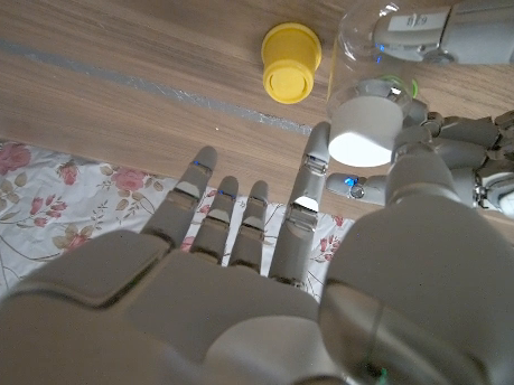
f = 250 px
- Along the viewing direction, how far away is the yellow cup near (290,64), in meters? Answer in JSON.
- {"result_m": 0.201}
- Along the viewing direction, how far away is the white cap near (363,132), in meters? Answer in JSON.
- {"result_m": 0.128}
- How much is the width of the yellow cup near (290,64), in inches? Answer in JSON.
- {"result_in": 1.9}
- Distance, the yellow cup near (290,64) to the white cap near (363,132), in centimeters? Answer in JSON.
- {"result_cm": 10.7}
